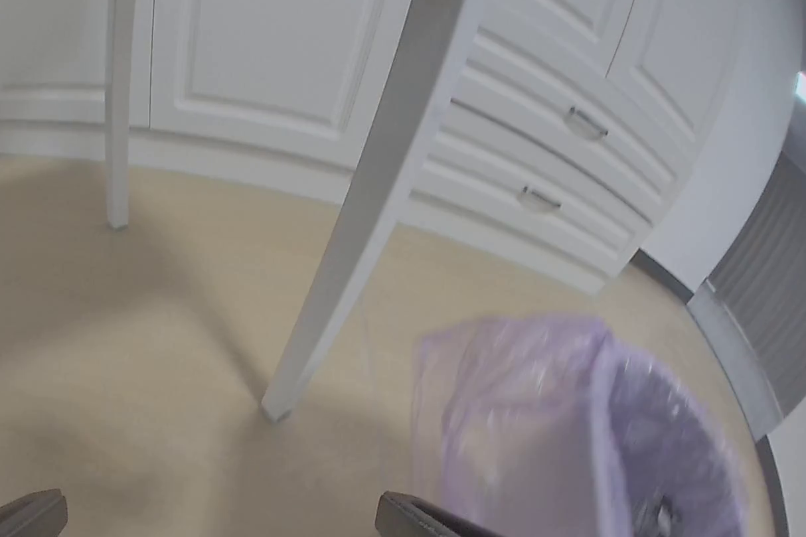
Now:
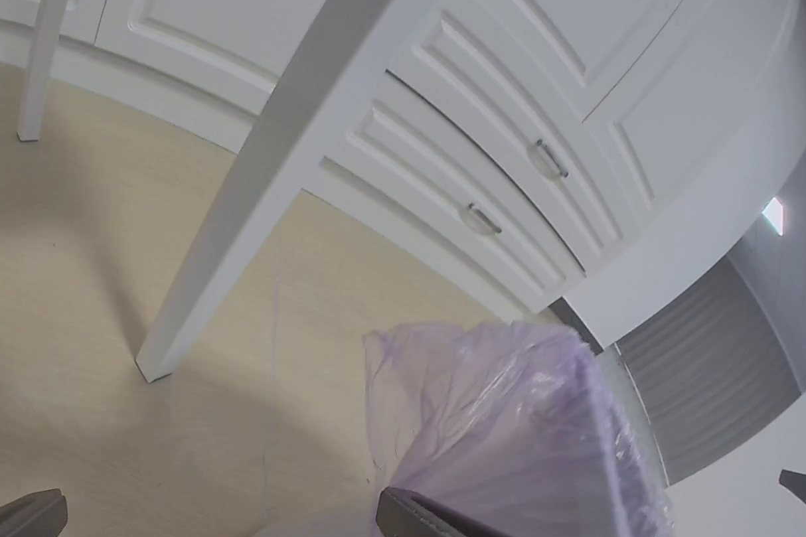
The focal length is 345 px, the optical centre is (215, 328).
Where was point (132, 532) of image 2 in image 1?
out of view
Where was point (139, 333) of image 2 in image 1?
[259, 381]
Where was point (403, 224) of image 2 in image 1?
[468, 223]
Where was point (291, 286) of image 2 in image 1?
[377, 312]
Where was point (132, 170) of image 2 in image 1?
[215, 235]
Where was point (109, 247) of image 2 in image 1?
[215, 311]
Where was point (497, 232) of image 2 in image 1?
[557, 207]
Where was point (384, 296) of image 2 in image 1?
[466, 300]
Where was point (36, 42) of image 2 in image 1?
[110, 137]
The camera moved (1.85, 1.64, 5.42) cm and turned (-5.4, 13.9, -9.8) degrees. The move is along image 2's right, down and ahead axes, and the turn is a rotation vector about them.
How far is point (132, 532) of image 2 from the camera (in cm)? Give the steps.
In image 1: out of view, so can't triangulate
Depth by eye ~ 21.2 cm
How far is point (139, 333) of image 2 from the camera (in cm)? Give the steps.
In image 1: (259, 381)
Lens distortion: small
Corrected for the turn = (259, 381) rotated by (5.4, -13.9, 9.8) degrees = (168, 348)
Shift in x = 168 - 139 = 29 px
Pixels from centre = 168 - 215 = -47 px
Depth = (focal length * move right - pixels from centre * move ahead) / shift = (345 * 1.85 - (-47) * 5.42) / 29 = (638.25 - (-254.74)) / 29 = 892.99 / 29 = 30.8 cm
